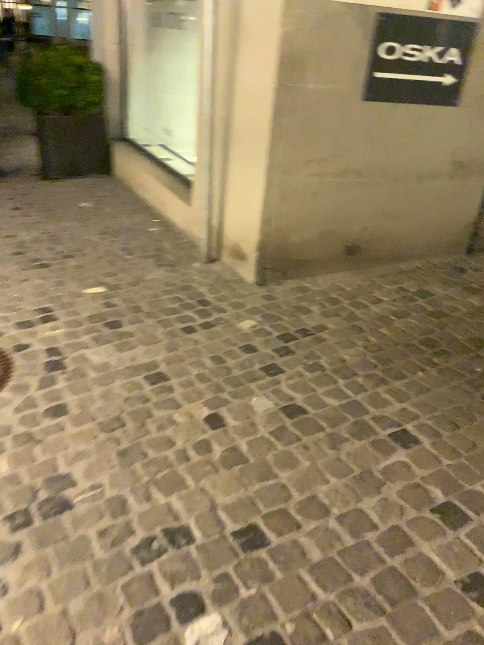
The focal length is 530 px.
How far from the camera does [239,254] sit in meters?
3.18

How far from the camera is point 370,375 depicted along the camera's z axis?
7.32ft

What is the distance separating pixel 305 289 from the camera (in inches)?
119

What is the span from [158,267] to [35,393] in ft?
4.65

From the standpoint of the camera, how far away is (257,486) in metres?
1.65

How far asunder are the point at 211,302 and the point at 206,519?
149 cm

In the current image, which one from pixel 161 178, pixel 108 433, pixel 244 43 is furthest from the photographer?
pixel 161 178

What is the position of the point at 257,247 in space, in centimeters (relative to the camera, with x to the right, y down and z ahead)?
(9, -39, 303)

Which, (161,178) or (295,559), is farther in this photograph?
(161,178)

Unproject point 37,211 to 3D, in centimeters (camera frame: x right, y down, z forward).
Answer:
(-168, -86, 441)

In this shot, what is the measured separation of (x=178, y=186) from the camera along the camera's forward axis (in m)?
4.42

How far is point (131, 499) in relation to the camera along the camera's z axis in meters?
1.59

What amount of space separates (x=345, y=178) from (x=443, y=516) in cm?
195

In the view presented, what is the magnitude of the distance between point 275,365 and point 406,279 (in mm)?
1246

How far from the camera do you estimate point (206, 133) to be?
3.30 m

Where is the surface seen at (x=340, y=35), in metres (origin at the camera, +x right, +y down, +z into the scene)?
(0.48, -1.37, 2.59)

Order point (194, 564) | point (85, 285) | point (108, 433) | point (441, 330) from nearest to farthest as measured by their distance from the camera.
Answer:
point (194, 564) < point (108, 433) < point (441, 330) < point (85, 285)

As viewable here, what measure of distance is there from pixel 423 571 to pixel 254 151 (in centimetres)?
219

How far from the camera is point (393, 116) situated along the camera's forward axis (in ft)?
9.34

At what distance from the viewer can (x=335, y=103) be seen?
9.00 ft

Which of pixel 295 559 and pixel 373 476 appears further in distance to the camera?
pixel 373 476

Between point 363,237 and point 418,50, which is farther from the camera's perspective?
point 363,237

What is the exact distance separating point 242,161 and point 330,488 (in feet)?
6.46
